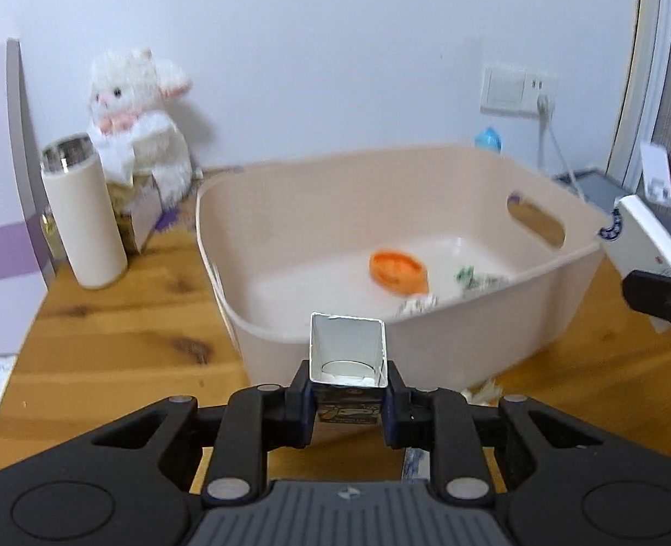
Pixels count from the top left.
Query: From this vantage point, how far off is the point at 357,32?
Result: ~54.7 centimeters
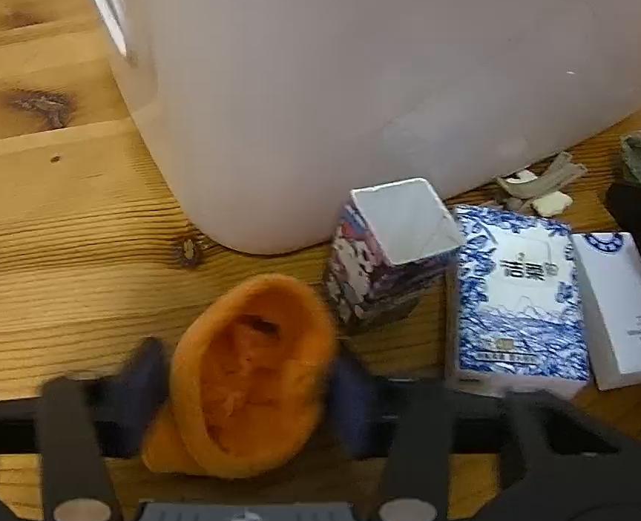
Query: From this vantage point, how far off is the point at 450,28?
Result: ~12.1 centimeters
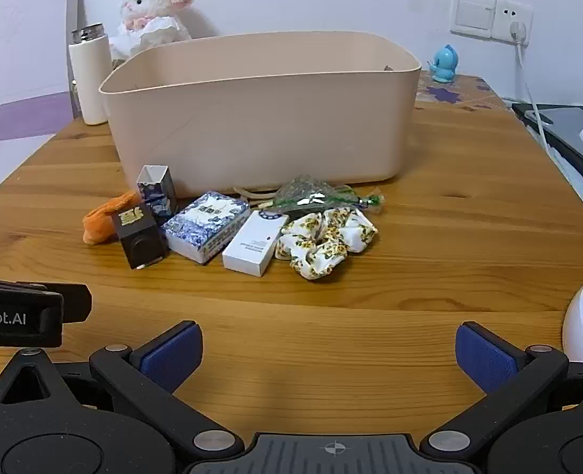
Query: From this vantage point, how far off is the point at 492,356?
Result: ~9.9 centimeters
